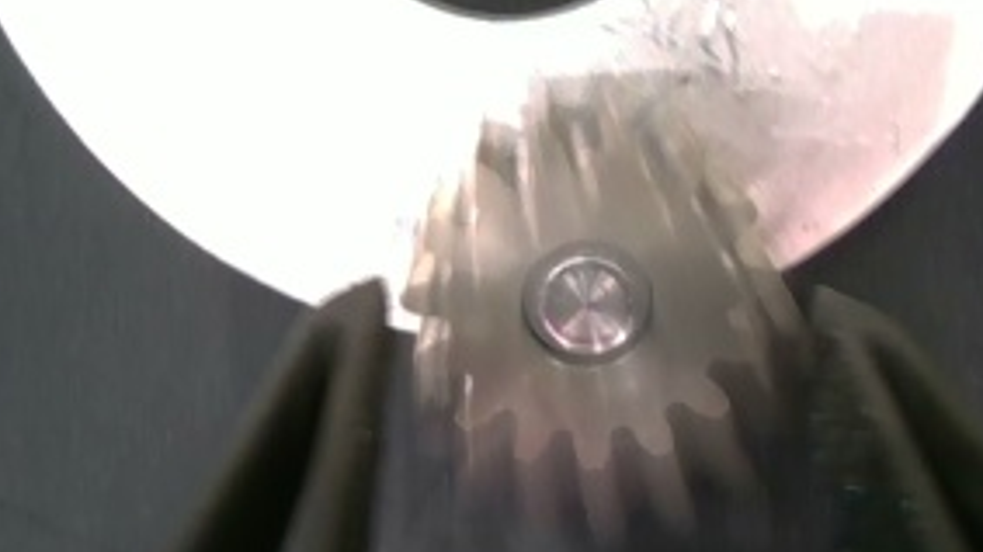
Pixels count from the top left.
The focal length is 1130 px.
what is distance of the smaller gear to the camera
11.5 cm

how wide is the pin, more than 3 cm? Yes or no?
no

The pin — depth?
11.2 cm

